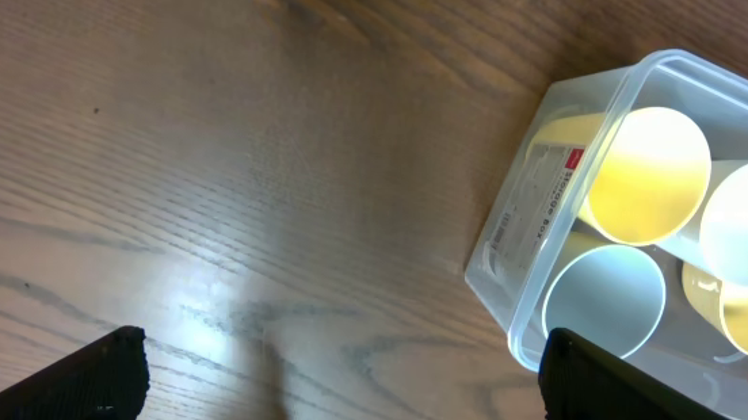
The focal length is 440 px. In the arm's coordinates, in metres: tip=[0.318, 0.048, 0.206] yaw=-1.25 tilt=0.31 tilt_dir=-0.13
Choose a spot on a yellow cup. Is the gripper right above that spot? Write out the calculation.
Yellow cup: at (731, 304)
Going straight down, the gripper lands at: (292, 190)
Gap right in the picture: about 0.309 m
Gap up in the picture: about -0.076 m
Picture right, in the arm's axes = (cos(yaw), sin(yaw)) = (cos(-1.25), sin(-1.25)) = (0.315, -0.949)
Picture up, in the arm's axes = (-sin(yaw), cos(yaw)) = (0.949, 0.315)
Move = gap right * picture right + gap up * picture up = 0.309 * (0.315, -0.949) + (-0.076) * (0.949, 0.315) = (0.025, -0.317) m
New position = tip + move = (0.318, 0.048) + (0.025, -0.317) = (0.343, -0.269) m
Length of the move = sqrt(0.025^2 + (-0.317)^2) = 0.318 m
Lined up (within 0.02 m)? 0.318 >= 0.02, so no
